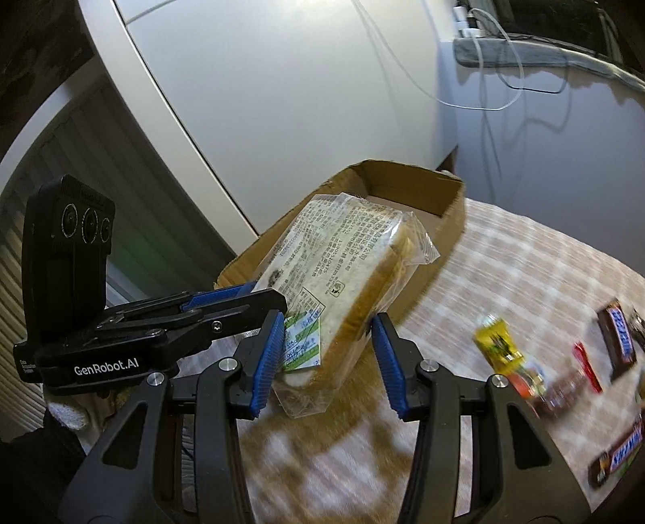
Prompt: Which is nearer to the camera, would you say: the yellow packet located at 498,343 or the checked tablecloth located at 524,274?
Response: the yellow packet

Prompt: Point 119,177 is how far from the checked tablecloth located at 524,274?
Response: 519mm

Prompt: What's the distance from my viewpoint to point 188,333?
Response: 90mm

Prompt: Say how much deeper point 119,177 sits than point 527,275.
Response: 67mm

Prompt: Note to self: check how much farther point 435,132 is from the camera than point 175,139.
Response: 309mm

Prompt: Which one's further back, point 318,335 or point 514,197?
Response: point 514,197

Prompt: what's the real distance the yellow packet located at 498,343 to point 318,335
Response: 157mm

Prompt: If you stretched a string from point 527,275 straight to point 514,197, how long would it be?
Response: 570mm

